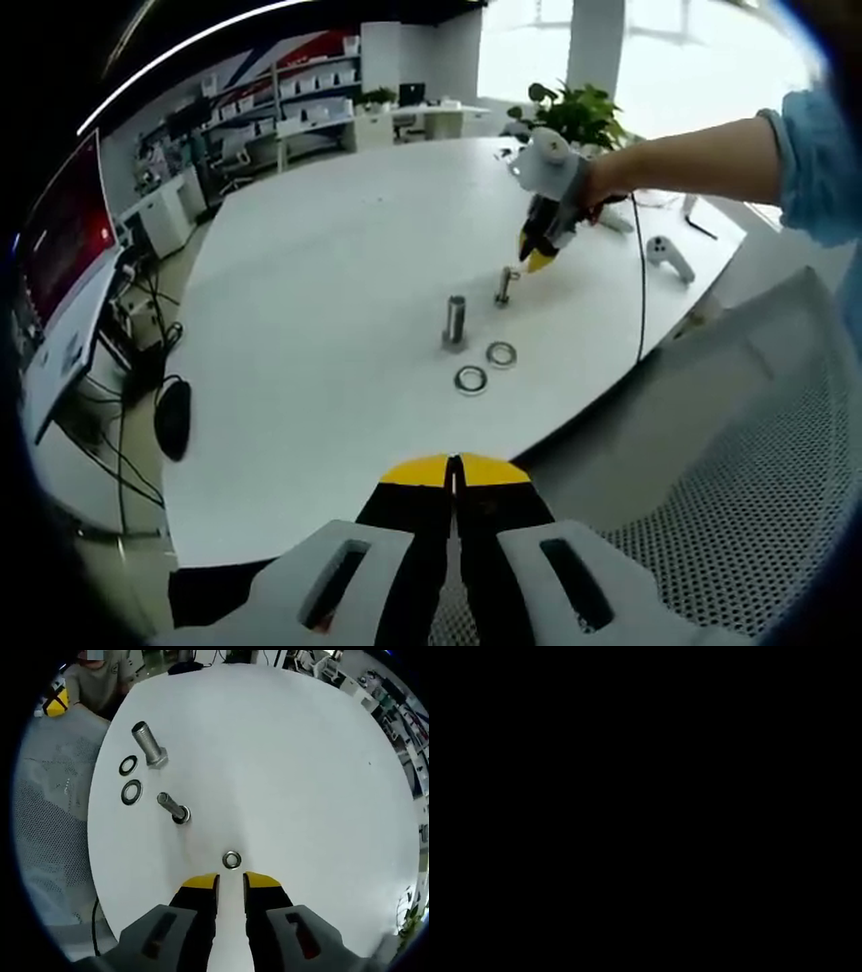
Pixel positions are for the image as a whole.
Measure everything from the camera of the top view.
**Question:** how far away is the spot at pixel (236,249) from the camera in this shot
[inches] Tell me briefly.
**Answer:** The camera is 19.7 inches from the spot at pixel (236,249).

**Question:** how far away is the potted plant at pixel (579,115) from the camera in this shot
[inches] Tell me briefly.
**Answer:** The camera is 26.0 inches from the potted plant at pixel (579,115).

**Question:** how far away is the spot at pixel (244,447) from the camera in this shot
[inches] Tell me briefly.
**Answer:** The camera is 9.3 inches from the spot at pixel (244,447).

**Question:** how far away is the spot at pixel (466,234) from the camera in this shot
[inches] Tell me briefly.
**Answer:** The camera is 19.9 inches from the spot at pixel (466,234).

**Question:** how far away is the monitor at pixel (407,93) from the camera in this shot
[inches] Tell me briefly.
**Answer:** The camera is 114.8 inches from the monitor at pixel (407,93).

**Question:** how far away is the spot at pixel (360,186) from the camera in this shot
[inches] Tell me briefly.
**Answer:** The camera is 27.2 inches from the spot at pixel (360,186).

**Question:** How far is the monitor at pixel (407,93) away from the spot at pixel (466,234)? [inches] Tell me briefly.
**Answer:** Approximately 153.6 inches.

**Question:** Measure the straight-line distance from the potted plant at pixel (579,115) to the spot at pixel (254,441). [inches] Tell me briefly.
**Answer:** It comes to 44.0 inches.

